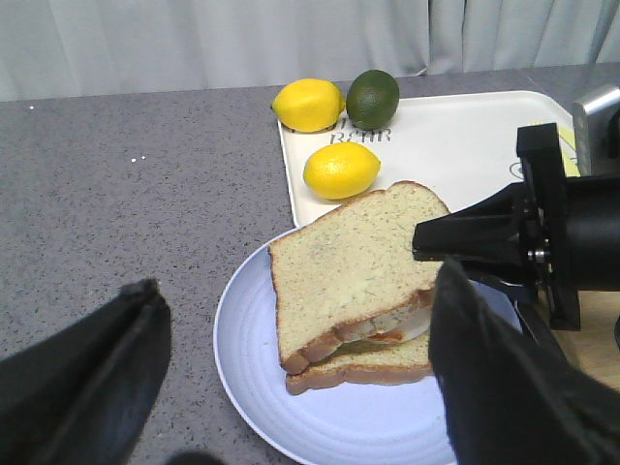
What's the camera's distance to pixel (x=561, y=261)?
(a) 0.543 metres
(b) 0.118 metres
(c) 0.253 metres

(c) 0.253 metres

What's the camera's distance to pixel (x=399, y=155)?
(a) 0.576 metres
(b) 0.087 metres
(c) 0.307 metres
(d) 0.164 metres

(a) 0.576 metres

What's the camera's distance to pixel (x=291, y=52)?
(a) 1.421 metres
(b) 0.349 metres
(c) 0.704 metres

(c) 0.704 metres

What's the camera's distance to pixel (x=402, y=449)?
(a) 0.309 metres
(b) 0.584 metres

(a) 0.309 metres

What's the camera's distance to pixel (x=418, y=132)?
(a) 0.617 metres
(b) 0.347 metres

(a) 0.617 metres

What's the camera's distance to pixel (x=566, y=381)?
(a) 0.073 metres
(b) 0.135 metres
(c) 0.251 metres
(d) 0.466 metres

(a) 0.073 metres

